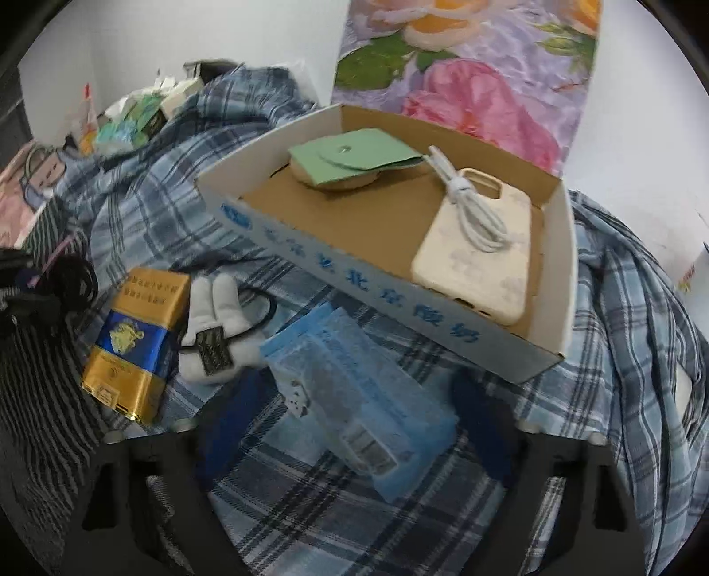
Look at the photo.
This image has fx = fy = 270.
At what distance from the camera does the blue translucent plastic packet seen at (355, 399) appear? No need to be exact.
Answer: Maybe 0.09 metres.
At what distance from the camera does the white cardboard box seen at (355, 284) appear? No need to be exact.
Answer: Maybe 0.13 metres.
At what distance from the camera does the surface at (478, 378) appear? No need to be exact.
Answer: Maybe 0.12 metres.
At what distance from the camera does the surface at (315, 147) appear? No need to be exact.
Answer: Maybe 0.20 metres.
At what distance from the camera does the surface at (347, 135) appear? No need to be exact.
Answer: Maybe 0.22 metres.
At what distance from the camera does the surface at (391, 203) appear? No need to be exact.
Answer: Maybe 0.20 metres.
